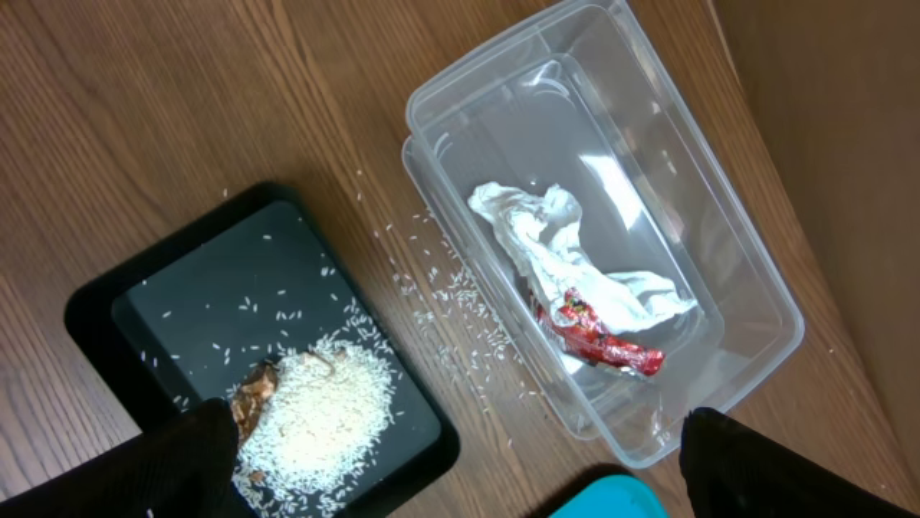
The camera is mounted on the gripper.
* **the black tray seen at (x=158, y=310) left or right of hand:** Left.
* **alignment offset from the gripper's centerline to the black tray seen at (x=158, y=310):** Left: 24.2 centimetres, then down: 12.5 centimetres.
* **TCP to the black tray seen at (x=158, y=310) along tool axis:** 24.3 centimetres.
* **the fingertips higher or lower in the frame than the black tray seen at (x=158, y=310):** Lower.
